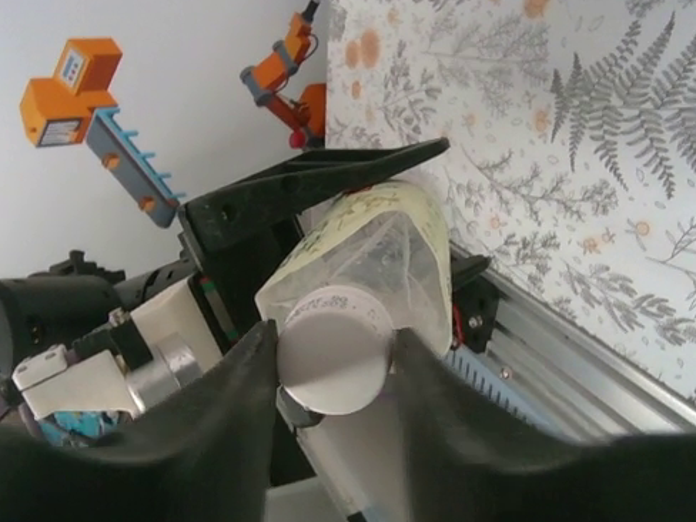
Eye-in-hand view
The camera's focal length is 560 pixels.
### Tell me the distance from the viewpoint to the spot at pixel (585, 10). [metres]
0.357

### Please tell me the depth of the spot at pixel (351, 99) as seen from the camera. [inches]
25.7

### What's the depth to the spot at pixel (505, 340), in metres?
0.488

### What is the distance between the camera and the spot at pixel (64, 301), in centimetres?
24.9

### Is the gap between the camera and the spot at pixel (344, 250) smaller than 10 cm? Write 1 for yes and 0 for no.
0

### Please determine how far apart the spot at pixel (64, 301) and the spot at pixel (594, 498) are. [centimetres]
25.4

